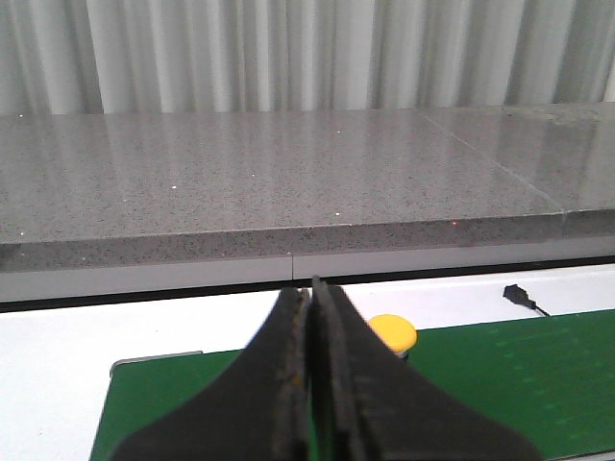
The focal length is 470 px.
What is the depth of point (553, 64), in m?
1.177
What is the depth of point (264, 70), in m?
1.070
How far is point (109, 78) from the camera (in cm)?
104.9
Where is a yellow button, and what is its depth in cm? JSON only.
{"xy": [396, 331], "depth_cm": 34.5}
